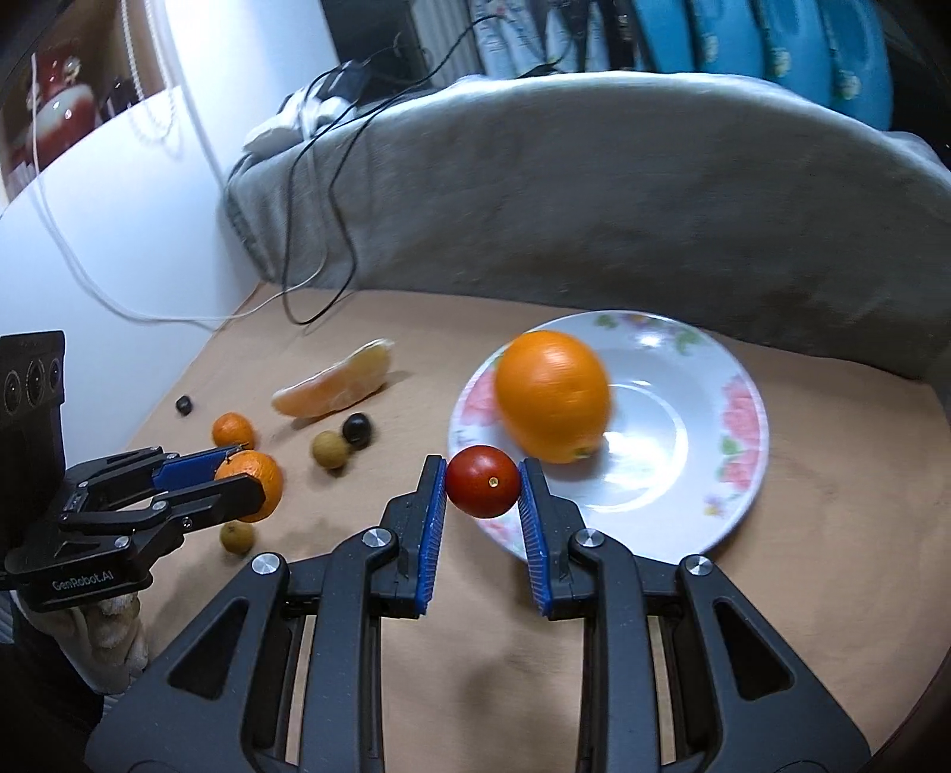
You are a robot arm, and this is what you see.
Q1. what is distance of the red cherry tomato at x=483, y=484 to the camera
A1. Roughly 10.6 centimetres.

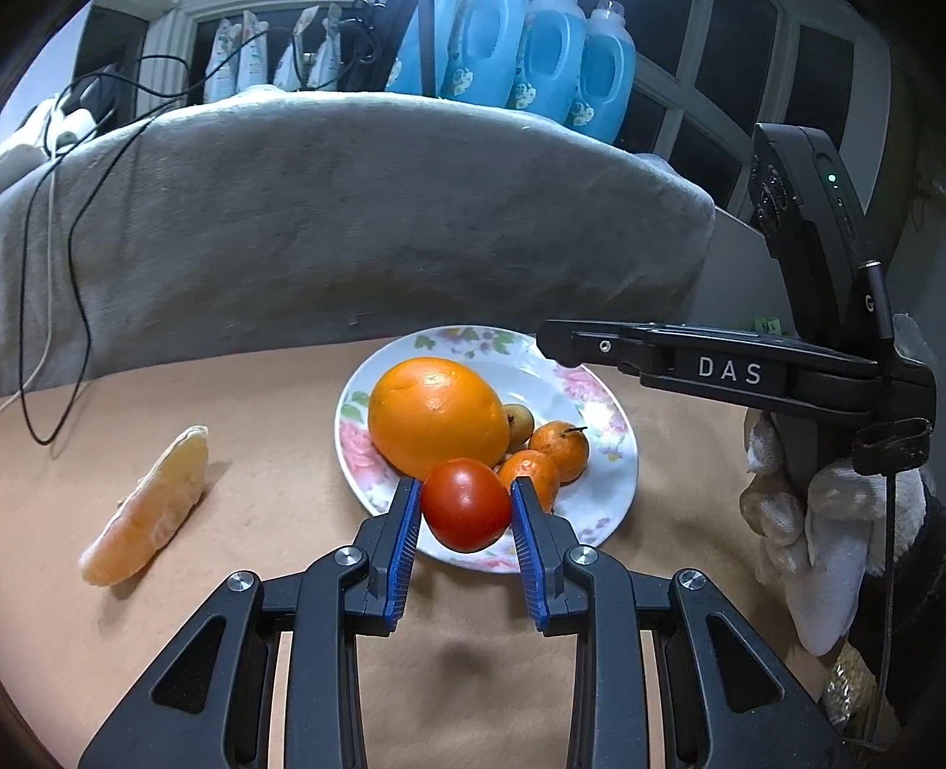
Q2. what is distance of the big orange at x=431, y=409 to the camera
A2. Roughly 16.4 centimetres.

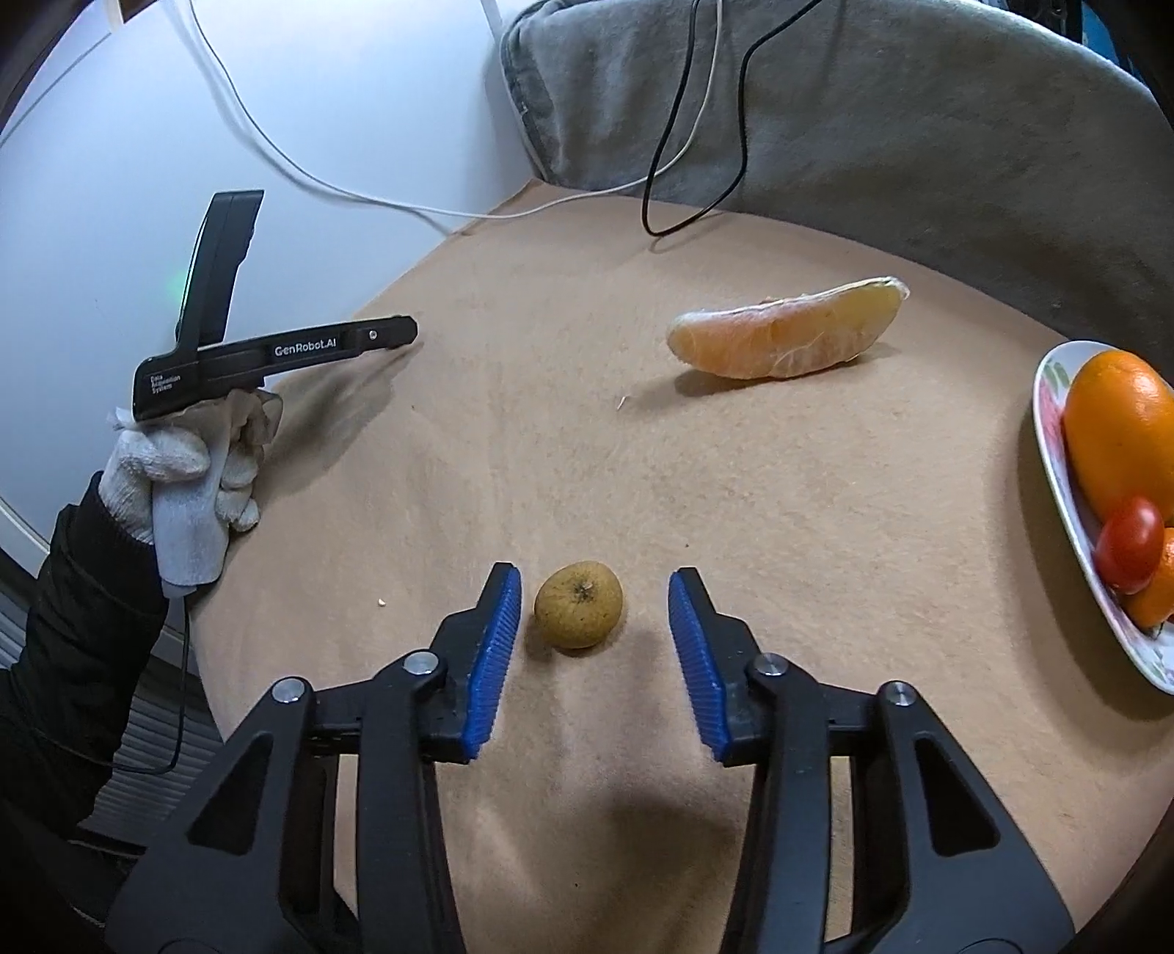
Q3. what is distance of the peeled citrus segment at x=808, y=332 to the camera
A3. Roughly 17.1 centimetres.

